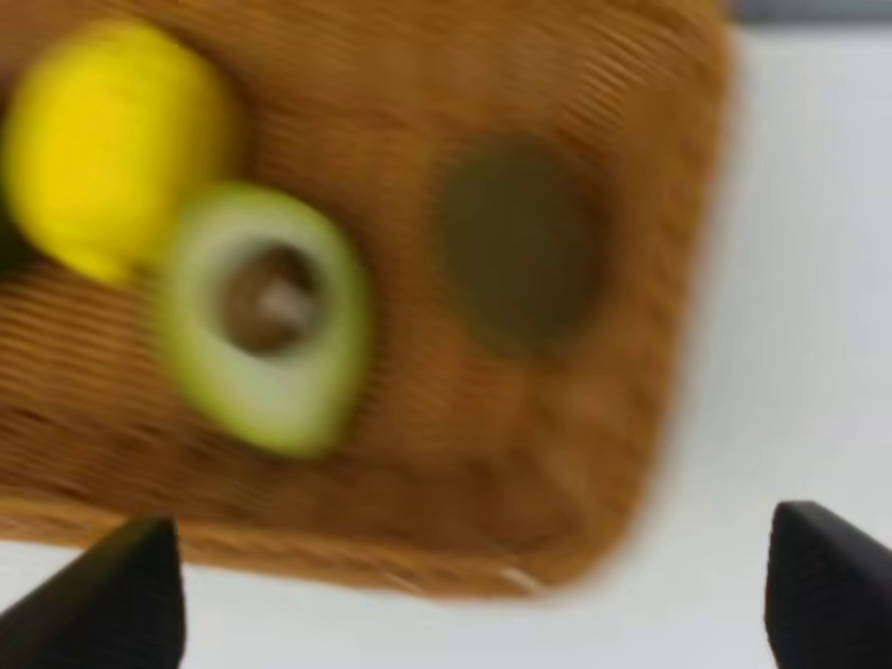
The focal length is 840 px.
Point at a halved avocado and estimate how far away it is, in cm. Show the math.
Pixel: (265, 303)
Opposite edges: (227, 430), (306, 205)
Apparent size = √((306 − 227)² + (430 − 205)²) = 238 px
Real size ≈ 7.8 cm
Distance from the camera = focal length × real size / apparent size = 840 × 7.8 / 238 = 27.5 cm
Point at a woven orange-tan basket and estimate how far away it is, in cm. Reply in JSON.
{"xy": [488, 473], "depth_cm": 28.5}
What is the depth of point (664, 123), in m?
0.277
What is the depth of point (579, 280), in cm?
27.8
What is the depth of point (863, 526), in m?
0.288
